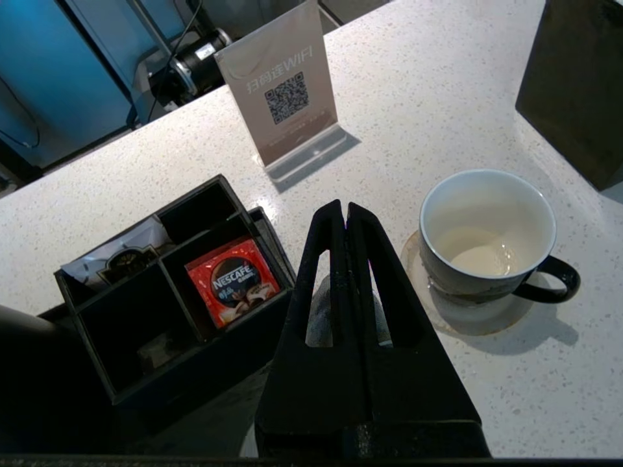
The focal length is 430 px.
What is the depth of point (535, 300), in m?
0.328
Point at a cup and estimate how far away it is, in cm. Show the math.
Position in the image: (463, 281)
Endpoints: (497, 171), (500, 298)
Size in the image = √((500 - 497)² + (298 - 171)²) = 127 px
Physical size ≈ 9.4 cm
Depth = focal length · physical size / size in the image = 430 · 9.4 / 127 = 31.8 cm
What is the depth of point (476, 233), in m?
0.363
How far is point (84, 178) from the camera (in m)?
0.519
